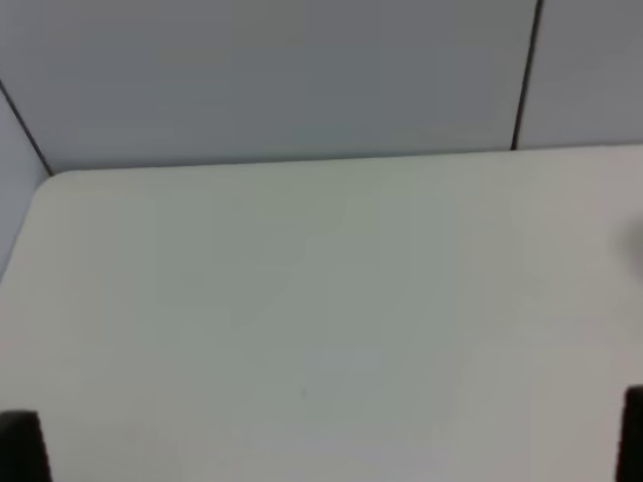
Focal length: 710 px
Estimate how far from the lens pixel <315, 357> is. Maybe 45.7 centimetres.
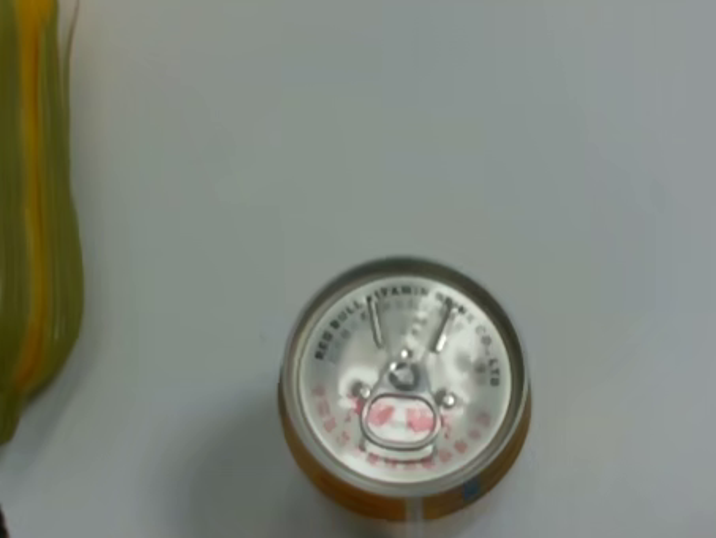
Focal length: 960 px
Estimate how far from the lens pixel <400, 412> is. Maybe 20.5 centimetres.
